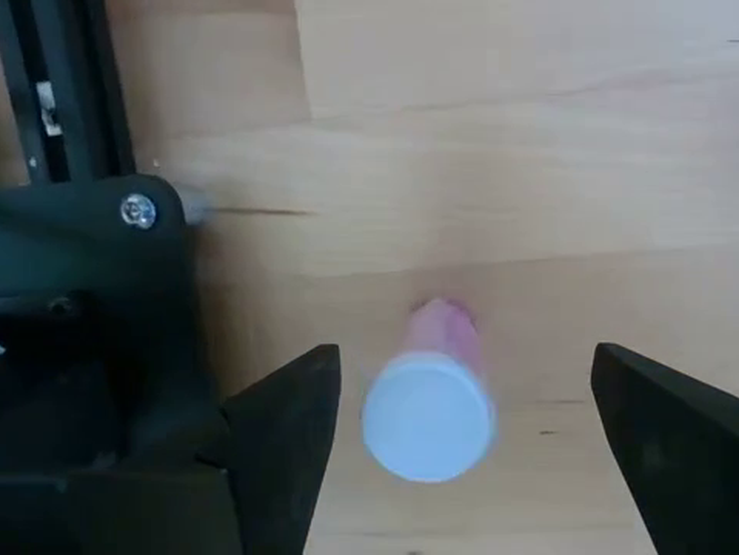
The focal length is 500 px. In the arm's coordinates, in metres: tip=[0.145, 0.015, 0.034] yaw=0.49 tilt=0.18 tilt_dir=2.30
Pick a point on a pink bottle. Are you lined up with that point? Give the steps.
Pink bottle: at (433, 404)
Going straight down, the gripper lands at: (463, 368)
Error right in the image ≈ -0.006 m
Error up in the image ≈ -0.003 m
Image right, in the arm's axes = (cos(yaw), sin(yaw)) = (cos(0.49), sin(0.49)) = (0.882, 0.471)
Image up, in the arm's axes = (-sin(yaw), cos(yaw)) = (-0.471, 0.882)
Move = error right × image right + error up × image up = -0.006 × (0.882, 0.471) + (-0.003) × (-0.471, 0.882) = (-0.004, -0.005) m
Target = tip + move = (0.145, 0.015) + (-0.004, -0.005) = (0.141, 0.010) m
Length of the move = √((-0.004)² + (-0.005)²) = 0.006 m
Lined up (within 0.02 m)? 0.006 < 0.02, so yes
